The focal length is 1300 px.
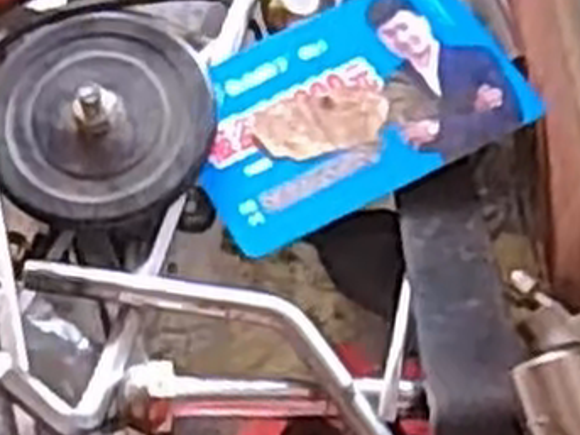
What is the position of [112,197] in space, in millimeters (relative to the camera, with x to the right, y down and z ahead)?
(-43, -5, 310)

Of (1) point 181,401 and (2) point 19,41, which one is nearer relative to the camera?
(1) point 181,401

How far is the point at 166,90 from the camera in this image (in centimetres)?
32.0

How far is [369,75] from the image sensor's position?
1.100 feet

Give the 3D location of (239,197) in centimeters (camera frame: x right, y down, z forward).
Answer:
(-1.2, -0.5, 31.8)

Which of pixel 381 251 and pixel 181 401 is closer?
pixel 181 401

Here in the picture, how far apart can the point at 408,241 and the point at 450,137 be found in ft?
0.097

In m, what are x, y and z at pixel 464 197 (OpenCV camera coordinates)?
(0.043, -0.005, 0.328)

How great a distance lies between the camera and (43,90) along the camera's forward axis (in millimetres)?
321

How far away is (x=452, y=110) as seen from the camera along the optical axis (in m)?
0.331

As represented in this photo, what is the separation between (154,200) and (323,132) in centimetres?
4.7

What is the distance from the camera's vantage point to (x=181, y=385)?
28.9 cm

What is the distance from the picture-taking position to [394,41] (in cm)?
34.0

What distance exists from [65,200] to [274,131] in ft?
0.183

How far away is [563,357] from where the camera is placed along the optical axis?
288 millimetres

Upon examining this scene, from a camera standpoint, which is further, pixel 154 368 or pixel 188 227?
pixel 188 227

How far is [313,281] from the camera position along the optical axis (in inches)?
12.98

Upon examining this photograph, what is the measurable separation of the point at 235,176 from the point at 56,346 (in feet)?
0.197

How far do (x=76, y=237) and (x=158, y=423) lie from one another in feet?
0.180

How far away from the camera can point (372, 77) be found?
335 millimetres

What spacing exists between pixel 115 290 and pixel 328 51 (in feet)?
0.286
